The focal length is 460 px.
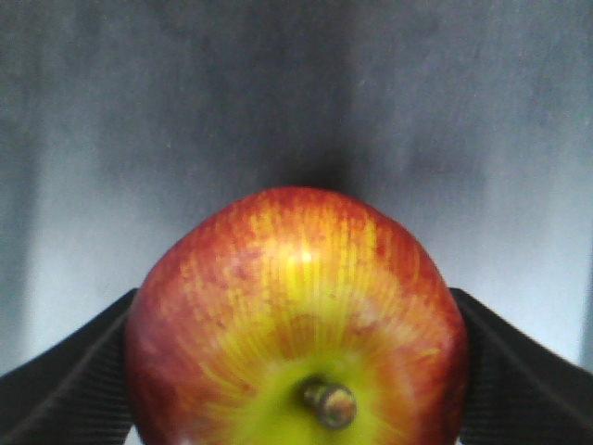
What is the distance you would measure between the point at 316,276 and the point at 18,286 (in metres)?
0.136

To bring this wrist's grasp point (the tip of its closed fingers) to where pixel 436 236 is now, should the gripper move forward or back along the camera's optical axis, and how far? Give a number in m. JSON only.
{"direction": "forward", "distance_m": 0.040}

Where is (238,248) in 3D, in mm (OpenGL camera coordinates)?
(-11, -8, -87)

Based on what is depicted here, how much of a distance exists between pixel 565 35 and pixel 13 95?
188mm

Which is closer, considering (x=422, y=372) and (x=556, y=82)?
(x=422, y=372)

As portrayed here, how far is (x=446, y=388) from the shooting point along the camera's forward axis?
7.4cm

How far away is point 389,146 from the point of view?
6.21 inches

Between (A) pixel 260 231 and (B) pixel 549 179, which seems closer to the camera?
(A) pixel 260 231

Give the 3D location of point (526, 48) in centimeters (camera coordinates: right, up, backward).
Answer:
(7.5, 5.2, -15.2)

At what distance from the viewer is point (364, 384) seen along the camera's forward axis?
3.43 inches

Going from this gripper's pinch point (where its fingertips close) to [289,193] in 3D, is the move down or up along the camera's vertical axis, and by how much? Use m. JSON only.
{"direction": "up", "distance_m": 0.033}

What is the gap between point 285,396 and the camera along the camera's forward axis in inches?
3.38

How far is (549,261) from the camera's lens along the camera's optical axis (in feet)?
0.523

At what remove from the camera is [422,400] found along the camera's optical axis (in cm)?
8.6

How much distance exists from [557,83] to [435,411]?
0.404 ft

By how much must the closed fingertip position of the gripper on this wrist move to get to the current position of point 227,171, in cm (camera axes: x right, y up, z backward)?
(-2.4, 4.2, -4.1)

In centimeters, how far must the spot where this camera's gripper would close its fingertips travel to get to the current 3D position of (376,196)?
5.9

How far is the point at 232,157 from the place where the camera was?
0.527ft

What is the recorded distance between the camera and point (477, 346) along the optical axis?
0.310ft

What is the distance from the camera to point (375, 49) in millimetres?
155

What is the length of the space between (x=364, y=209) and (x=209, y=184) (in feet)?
0.258

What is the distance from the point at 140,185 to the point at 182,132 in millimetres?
24

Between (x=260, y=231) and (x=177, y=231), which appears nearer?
(x=260, y=231)

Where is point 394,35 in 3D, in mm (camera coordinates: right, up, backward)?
(32, 57, -154)

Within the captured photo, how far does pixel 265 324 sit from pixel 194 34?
4.44 inches
